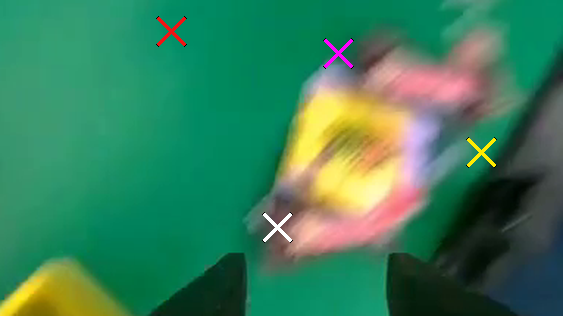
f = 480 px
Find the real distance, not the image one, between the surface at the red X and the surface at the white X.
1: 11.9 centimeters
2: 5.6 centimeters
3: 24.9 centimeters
1: 11.9 centimeters
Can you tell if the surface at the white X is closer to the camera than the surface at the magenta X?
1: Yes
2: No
1: Yes
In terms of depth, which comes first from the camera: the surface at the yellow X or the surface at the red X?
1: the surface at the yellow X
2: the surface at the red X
2: the surface at the red X
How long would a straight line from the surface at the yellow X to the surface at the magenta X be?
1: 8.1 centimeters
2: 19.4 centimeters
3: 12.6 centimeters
3: 12.6 centimeters
